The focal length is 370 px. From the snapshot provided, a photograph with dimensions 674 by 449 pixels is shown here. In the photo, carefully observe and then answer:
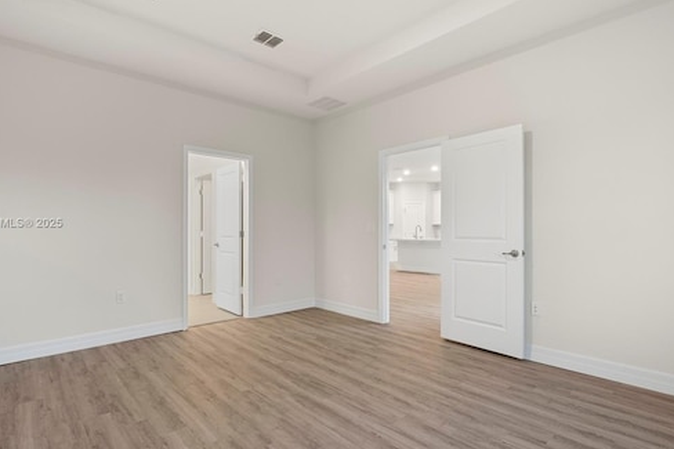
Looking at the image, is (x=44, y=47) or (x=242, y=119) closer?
(x=44, y=47)

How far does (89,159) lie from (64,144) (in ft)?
0.81

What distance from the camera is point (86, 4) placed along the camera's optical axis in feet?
10.1

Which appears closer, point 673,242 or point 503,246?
point 673,242

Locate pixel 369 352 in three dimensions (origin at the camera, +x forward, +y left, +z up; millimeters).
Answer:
(3651, -315, -1274)

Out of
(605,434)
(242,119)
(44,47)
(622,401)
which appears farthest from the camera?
(242,119)

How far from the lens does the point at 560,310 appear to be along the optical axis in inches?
130

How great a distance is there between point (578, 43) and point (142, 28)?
388cm

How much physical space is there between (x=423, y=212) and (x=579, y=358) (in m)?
8.78

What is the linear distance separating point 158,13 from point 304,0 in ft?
4.33

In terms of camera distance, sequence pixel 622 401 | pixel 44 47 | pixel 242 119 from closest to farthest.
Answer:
pixel 622 401 → pixel 44 47 → pixel 242 119

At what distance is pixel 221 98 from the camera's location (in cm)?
477

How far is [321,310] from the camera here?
5548mm

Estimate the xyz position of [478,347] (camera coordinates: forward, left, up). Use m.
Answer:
(3.76, -1.43, -1.25)

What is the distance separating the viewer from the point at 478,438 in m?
2.16

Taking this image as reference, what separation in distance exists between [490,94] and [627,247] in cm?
184

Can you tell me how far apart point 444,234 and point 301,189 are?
7.97 feet

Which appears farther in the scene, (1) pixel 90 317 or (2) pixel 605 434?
(1) pixel 90 317

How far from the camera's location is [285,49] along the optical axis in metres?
3.96

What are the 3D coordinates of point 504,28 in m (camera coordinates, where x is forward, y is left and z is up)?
(3.17, -1.42, 1.67)

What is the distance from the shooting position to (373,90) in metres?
4.55

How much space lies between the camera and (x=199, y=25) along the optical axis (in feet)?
11.3

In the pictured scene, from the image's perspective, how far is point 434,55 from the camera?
366 cm
